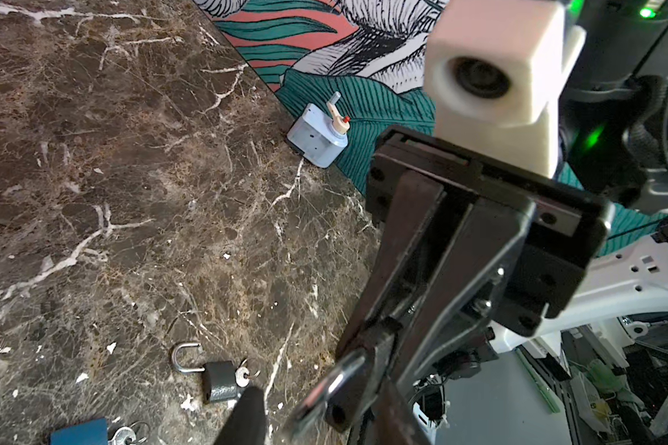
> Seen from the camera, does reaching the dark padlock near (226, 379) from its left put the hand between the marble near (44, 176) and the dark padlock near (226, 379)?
Yes
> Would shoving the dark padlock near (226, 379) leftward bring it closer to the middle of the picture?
No
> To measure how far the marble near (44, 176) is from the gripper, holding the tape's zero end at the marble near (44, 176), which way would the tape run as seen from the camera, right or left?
Right
